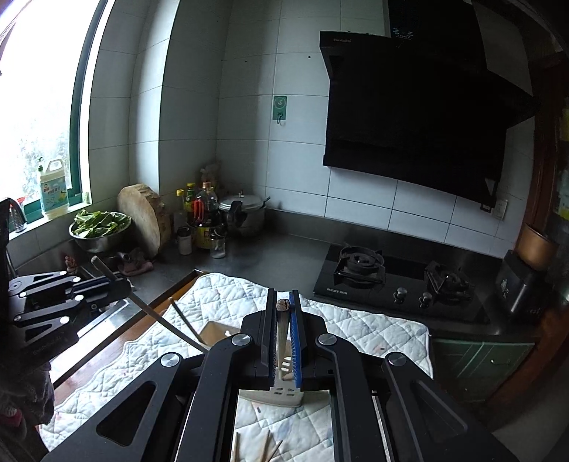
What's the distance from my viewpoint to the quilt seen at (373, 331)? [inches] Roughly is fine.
22 in
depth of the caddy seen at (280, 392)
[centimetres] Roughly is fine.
32 cm
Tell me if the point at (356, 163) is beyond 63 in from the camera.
no
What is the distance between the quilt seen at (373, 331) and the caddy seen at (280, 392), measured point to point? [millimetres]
339 mm
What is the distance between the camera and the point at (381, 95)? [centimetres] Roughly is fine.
78 cm
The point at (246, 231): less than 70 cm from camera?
no
